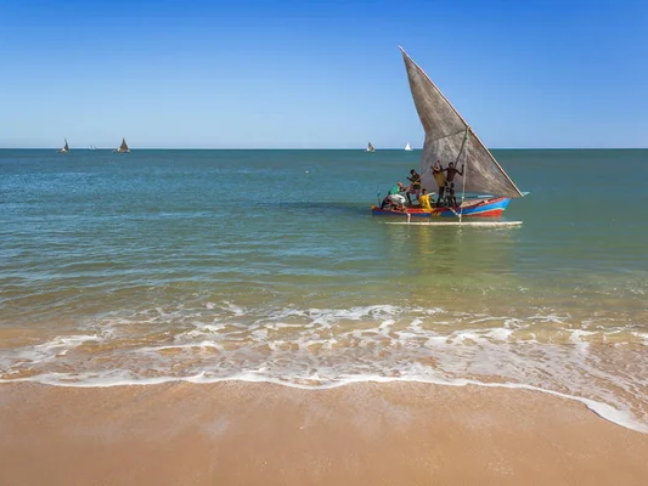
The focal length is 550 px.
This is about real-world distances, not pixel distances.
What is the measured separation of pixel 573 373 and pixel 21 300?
10.4 meters

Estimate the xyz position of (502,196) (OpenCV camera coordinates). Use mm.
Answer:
(8233, -2156, 25647)

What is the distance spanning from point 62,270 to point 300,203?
2071cm

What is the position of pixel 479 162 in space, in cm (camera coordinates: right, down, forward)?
(692, -360, 2474)

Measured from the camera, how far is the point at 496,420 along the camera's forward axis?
594 cm

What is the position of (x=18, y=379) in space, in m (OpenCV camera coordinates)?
(-3.94, 1.77, 7.06)

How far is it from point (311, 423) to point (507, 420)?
2089 mm

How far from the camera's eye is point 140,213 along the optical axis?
94.3 feet

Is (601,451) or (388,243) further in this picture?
(388,243)

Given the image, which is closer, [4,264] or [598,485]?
[598,485]

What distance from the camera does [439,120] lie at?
25.1m

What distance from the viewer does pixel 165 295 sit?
38.9 ft

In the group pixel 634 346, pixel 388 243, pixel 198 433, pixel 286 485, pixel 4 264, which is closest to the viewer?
pixel 286 485

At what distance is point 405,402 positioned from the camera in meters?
6.40

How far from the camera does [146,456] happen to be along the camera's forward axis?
520 cm

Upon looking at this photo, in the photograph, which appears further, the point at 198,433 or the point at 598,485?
the point at 198,433

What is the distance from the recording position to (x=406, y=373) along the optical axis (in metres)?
7.34

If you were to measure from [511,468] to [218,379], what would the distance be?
3702 mm

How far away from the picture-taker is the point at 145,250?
17.6m

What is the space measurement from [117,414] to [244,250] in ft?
38.4

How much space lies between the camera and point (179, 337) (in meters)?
9.01

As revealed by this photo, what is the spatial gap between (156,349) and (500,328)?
224 inches

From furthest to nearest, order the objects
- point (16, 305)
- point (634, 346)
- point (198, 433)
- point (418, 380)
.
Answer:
point (16, 305)
point (634, 346)
point (418, 380)
point (198, 433)
